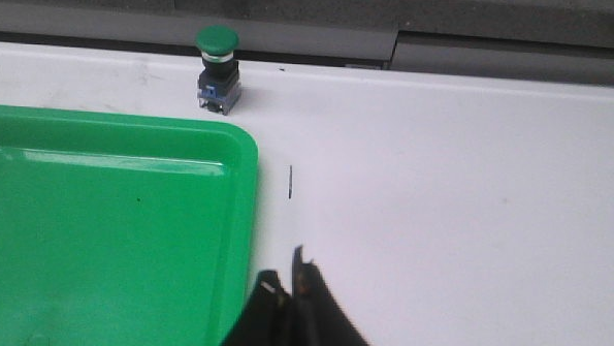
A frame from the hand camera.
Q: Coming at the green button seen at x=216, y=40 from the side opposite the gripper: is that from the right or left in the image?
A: Left
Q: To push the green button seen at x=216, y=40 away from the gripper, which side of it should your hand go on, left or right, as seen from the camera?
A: Right
